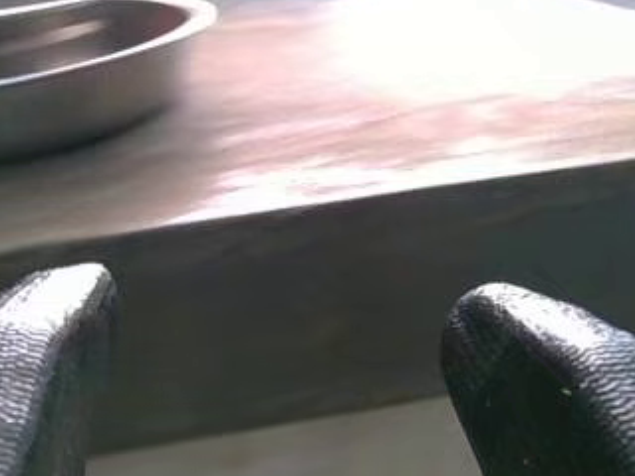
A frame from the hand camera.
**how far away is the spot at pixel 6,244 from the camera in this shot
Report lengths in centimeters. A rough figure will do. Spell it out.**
twenty-one centimetres

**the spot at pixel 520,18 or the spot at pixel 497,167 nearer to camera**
the spot at pixel 497,167

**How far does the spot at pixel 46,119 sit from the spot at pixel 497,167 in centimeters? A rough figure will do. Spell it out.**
fourteen centimetres

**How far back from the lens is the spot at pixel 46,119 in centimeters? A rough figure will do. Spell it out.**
twenty-six centimetres

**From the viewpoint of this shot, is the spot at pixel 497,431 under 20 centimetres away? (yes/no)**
yes

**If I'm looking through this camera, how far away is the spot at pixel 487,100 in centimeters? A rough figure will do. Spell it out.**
thirty centimetres

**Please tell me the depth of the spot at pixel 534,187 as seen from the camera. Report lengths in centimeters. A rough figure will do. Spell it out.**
twenty-four centimetres

